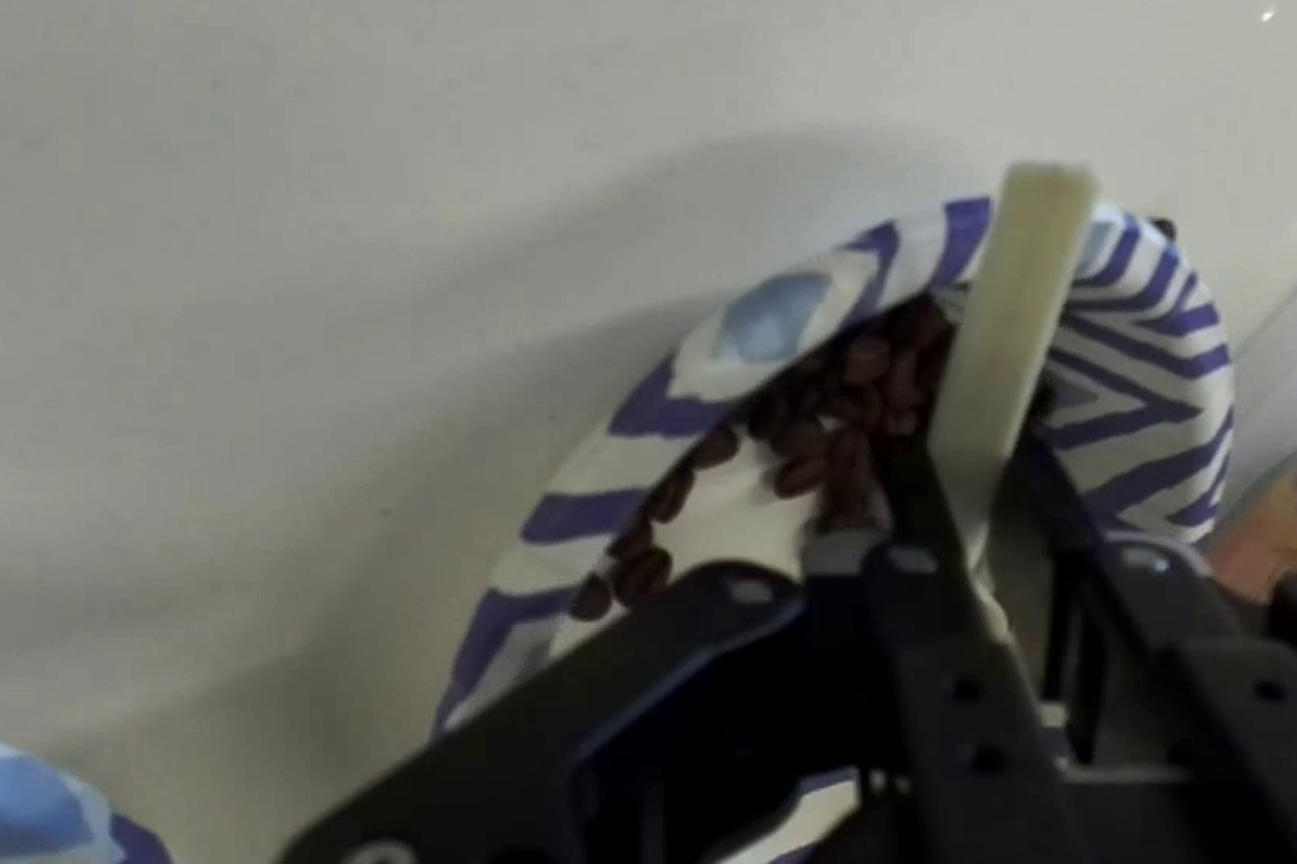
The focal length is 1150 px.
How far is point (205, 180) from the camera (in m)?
0.128
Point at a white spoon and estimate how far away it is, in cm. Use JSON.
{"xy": [1016, 298], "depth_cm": 14.7}
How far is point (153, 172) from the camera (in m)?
0.125
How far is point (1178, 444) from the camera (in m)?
0.193
